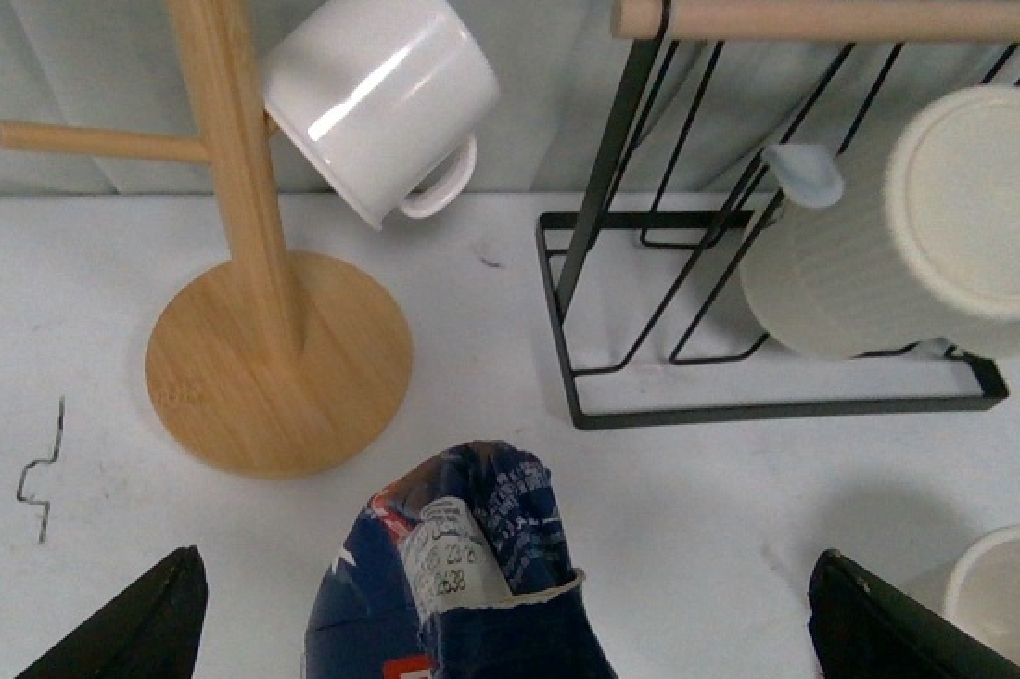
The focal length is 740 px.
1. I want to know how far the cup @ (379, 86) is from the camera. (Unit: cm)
24
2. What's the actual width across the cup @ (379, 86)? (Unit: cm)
7
